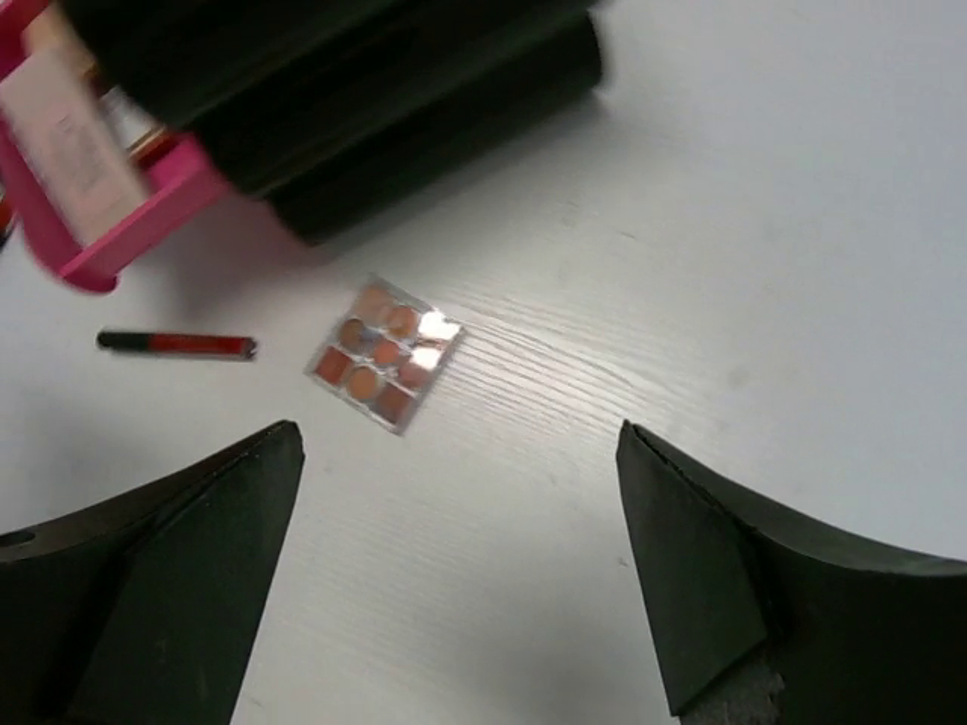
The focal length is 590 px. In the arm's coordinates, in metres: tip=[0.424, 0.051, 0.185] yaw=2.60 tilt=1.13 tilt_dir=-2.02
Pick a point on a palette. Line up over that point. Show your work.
Palette: pixel (381, 361)
Going straight down, the gripper lands at: (533, 477)
Gap right in the image ≈ -0.085 m
Gap up in the image ≈ 0.066 m
Image right, in the arm's axes = (cos(yaw), sin(yaw)) = (cos(2.60), sin(2.60)) = (-0.857, 0.516)
Image up, in the arm's axes = (-sin(yaw), cos(yaw)) = (-0.516, -0.857)
Move = gap right × image right + gap up × image up = -0.085 × (-0.857, 0.516) + 0.066 × (-0.516, -0.857) = (0.039, -0.100) m
New position = tip + move = (0.424, 0.051) + (0.039, -0.100) = (0.463, -0.049) m
Distance to move = √(0.039² + (-0.100)²) = 0.107 m
Lined up before the move (within 0.02 m)? 0.107 ≥ 0.02, so no
